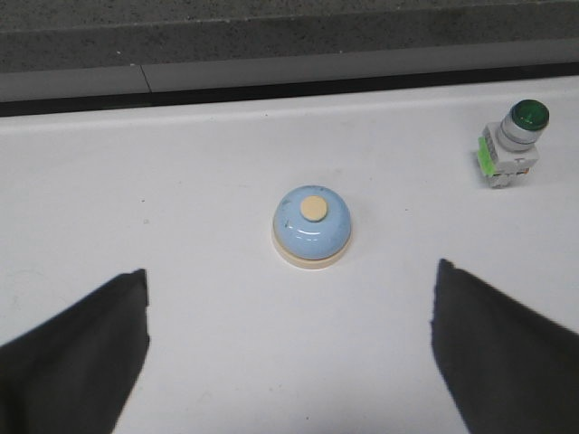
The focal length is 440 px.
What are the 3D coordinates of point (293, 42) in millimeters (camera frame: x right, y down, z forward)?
(3, -123, 351)

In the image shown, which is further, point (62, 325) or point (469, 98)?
point (469, 98)

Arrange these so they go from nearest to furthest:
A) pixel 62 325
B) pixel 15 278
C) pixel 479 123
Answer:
pixel 62 325
pixel 15 278
pixel 479 123

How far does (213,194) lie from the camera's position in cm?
37.1

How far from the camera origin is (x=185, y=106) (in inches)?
16.25

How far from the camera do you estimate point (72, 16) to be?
328 millimetres

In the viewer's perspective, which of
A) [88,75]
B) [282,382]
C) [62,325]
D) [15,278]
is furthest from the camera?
[88,75]

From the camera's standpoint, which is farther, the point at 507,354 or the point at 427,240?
the point at 427,240

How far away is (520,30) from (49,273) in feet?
1.351

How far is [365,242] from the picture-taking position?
354mm

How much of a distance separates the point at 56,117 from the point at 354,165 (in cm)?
26.9

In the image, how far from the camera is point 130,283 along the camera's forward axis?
10.3 centimetres

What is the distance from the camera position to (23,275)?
0.338 meters

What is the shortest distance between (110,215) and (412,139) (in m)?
0.264

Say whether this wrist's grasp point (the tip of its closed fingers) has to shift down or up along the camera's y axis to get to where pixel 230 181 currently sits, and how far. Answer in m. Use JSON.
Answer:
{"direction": "up", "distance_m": 0.048}

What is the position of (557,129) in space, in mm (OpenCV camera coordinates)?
(241, -62, 405)

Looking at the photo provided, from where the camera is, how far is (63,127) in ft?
1.309

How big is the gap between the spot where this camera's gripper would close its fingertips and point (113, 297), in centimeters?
4.4

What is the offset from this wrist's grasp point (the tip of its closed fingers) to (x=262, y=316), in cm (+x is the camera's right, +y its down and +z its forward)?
(-2.0, 5.3, 21.0)

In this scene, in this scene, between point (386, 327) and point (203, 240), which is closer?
point (386, 327)

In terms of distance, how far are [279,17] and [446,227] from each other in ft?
0.682

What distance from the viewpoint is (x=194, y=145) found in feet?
1.291

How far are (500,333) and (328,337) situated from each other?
0.807 feet

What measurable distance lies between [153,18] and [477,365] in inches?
12.55

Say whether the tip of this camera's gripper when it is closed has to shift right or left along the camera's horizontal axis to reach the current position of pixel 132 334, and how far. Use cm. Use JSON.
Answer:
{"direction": "left", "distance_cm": 3.6}

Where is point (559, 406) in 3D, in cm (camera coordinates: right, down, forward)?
(4.0, 3.1, 6.7)

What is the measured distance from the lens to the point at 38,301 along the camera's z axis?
329mm
